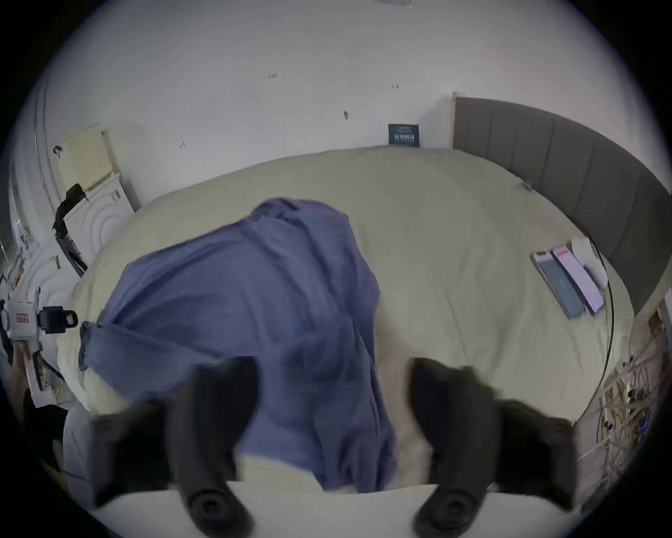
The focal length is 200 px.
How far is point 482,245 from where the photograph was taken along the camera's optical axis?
10.89 inches

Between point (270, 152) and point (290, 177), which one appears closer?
point (290, 177)

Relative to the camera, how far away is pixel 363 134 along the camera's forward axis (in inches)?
34.82

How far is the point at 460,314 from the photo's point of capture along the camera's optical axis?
0.677ft

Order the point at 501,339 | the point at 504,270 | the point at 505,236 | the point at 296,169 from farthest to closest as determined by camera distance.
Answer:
the point at 296,169 → the point at 505,236 → the point at 504,270 → the point at 501,339

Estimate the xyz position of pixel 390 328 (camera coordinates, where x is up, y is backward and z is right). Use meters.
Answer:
(-0.066, -0.209, 0.060)

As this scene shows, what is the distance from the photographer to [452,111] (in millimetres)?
719

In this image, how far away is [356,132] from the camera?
2.877 feet

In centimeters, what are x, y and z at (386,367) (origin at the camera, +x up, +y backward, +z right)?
(-9.9, -18.1, 5.0)

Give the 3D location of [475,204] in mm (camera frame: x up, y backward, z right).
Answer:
(145, -360, 312)

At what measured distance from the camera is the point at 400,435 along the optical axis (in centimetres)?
13.7

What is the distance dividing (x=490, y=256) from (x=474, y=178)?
35.7 cm

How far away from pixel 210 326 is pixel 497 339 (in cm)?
35.4

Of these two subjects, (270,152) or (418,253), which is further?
(270,152)

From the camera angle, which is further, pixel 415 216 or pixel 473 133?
pixel 473 133

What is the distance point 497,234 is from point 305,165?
68.2 centimetres

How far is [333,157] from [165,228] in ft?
2.267

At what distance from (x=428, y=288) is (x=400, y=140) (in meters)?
1.007

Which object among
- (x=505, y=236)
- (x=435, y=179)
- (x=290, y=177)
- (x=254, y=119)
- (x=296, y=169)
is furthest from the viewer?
(x=254, y=119)

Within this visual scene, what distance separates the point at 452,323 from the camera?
20.0 centimetres

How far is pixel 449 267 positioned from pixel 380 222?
0.481ft

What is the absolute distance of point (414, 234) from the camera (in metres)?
0.313

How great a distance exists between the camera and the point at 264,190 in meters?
0.541
